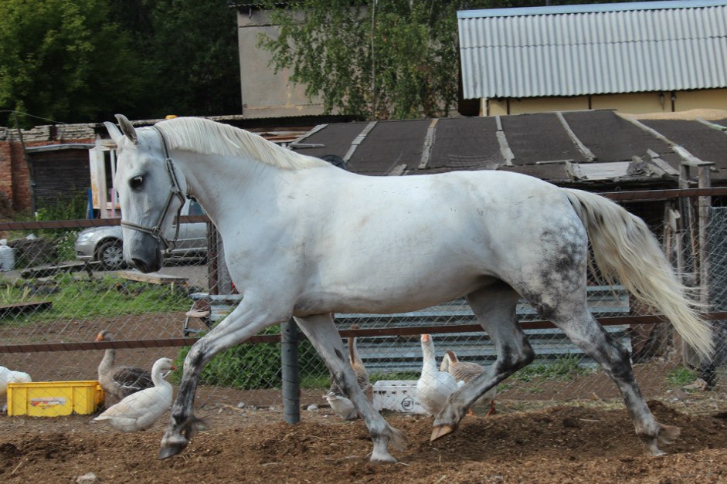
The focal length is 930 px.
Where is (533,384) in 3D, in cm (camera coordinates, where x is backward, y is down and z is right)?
(-860, 133, 159)

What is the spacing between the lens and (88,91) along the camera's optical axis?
33158mm

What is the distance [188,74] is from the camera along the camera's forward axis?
126ft

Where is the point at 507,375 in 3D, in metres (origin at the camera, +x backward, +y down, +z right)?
(-5.47, 0.79, 0.86)

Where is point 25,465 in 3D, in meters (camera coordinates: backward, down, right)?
(-5.38, 1.30, -1.96)

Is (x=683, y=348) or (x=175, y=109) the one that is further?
(x=175, y=109)

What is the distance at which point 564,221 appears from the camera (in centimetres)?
502

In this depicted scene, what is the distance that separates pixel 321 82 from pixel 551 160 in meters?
13.4

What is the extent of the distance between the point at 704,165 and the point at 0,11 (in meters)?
28.5

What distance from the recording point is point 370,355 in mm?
9223

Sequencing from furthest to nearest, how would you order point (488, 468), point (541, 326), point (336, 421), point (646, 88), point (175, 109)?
1. point (175, 109)
2. point (646, 88)
3. point (336, 421)
4. point (541, 326)
5. point (488, 468)

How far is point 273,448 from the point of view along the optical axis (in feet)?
18.2

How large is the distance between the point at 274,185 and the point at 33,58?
29.5 meters

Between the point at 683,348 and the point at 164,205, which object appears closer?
the point at 164,205

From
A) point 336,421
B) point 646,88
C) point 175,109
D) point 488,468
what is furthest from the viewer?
point 175,109

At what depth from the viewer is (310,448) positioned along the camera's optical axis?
555 centimetres

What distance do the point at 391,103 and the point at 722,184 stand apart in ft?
47.0

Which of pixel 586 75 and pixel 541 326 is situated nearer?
pixel 541 326

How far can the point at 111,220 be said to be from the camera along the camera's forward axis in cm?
593

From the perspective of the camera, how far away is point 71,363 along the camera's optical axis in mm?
10775

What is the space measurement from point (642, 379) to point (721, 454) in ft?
13.1

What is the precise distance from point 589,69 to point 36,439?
695 inches

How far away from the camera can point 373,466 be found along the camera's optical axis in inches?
199
